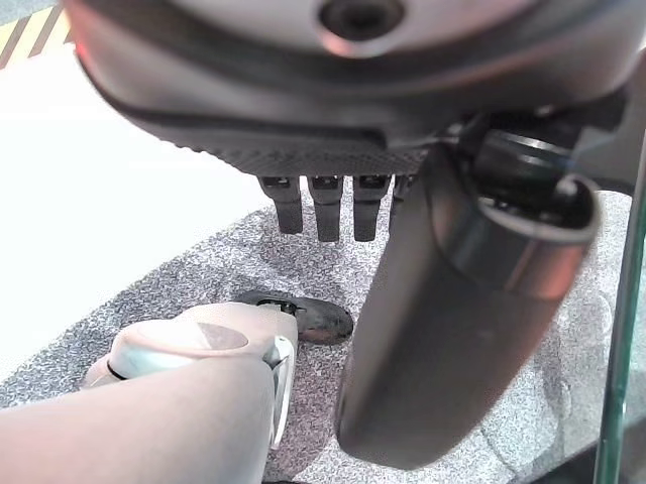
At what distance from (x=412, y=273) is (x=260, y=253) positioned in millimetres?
443

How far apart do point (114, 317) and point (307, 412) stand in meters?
0.32

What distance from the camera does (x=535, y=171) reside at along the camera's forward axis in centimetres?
6.0

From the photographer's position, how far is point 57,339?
0.43 m

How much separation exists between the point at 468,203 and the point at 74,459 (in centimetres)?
10.7

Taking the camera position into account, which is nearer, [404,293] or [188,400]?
[404,293]

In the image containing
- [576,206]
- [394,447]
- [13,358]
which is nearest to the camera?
[576,206]

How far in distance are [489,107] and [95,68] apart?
82 mm

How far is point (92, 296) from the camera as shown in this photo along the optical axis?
0.45 metres

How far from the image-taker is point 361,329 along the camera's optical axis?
10.0 centimetres

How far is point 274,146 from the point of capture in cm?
7.2

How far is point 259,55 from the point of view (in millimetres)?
51

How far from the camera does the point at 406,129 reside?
0.06 metres

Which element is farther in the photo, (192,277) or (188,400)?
(192,277)

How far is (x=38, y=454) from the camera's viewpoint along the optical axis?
6.9 centimetres

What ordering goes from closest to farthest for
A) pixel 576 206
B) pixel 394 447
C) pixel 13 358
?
pixel 576 206, pixel 394 447, pixel 13 358

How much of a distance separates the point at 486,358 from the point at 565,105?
0.06 metres

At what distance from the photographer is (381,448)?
0.361 feet

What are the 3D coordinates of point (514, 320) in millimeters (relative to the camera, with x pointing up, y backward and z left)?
(-15, -72, -41)

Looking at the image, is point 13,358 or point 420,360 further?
point 13,358

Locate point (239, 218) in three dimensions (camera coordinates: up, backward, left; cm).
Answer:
(6.1, -49.4, 16.3)

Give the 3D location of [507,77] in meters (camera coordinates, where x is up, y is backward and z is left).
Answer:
(0.033, -0.056, -0.031)

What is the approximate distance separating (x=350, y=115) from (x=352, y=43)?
0.042 feet
